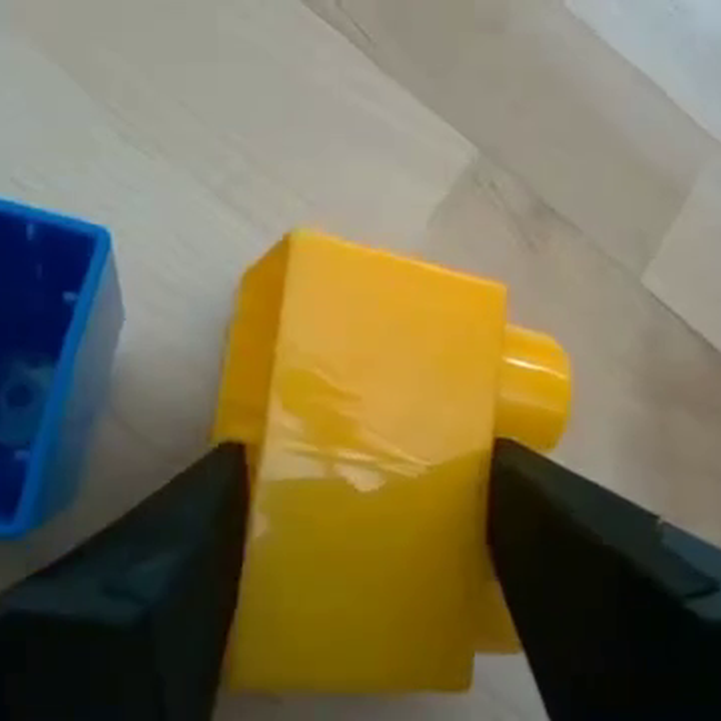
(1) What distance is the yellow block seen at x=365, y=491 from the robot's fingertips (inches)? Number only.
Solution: 0.6
